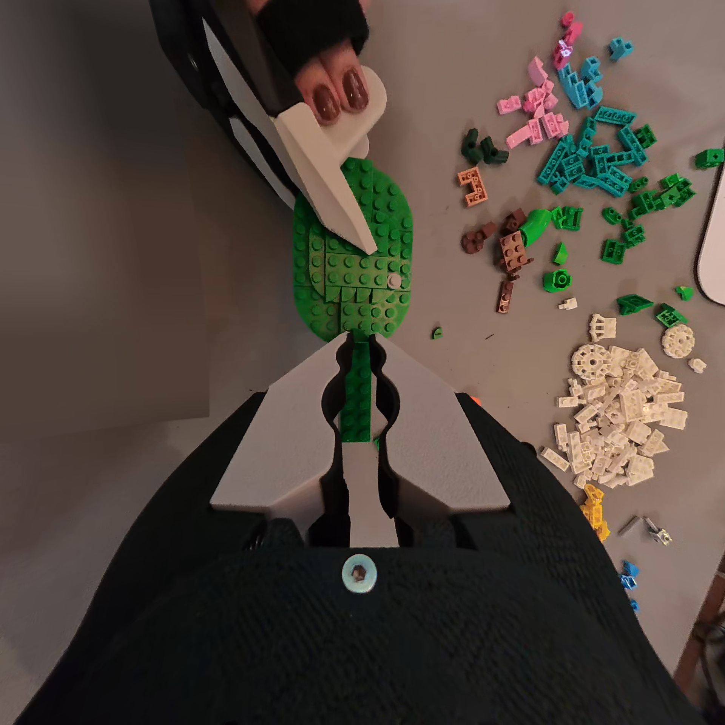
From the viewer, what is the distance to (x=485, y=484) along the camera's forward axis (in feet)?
0.22

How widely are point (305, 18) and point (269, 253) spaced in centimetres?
11.8

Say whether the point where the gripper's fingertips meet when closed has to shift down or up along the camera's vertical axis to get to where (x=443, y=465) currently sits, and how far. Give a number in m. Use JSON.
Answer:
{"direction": "down", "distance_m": 0.038}

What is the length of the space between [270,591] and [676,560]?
1.291 ft

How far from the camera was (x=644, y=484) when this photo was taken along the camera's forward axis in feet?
0.86

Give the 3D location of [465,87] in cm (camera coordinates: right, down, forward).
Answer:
(7.5, -19.9, 22.0)

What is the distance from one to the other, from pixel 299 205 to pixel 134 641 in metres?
0.16

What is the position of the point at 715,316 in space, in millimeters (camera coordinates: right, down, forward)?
(303, -39, 261)

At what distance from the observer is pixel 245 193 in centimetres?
20.4

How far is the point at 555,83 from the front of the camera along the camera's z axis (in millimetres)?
229

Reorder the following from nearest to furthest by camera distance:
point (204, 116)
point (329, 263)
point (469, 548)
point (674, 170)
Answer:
point (469, 548) < point (329, 263) < point (204, 116) < point (674, 170)

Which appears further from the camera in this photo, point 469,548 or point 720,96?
point 720,96

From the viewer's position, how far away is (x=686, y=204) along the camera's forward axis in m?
0.25

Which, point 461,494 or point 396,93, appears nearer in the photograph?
point 461,494

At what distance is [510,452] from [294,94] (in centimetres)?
14.5

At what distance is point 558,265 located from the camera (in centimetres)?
23.9

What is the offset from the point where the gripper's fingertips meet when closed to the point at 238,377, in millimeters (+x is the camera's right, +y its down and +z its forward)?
(-86, 24, 57)

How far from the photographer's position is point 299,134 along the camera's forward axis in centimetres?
12.1

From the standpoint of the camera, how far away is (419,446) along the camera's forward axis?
7.7 centimetres

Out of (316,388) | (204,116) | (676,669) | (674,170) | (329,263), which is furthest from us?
(676,669)

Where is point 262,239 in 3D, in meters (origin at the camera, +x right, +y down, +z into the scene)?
(-0.068, -0.084, 0.207)

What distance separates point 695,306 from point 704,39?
0.697 feet

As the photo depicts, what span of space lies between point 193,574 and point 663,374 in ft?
1.12

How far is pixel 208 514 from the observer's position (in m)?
0.06

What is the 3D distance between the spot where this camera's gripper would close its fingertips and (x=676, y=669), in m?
0.43

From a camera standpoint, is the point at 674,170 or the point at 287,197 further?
the point at 674,170

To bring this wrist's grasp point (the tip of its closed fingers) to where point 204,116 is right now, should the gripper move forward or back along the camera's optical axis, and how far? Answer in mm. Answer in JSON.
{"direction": "forward", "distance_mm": 45}
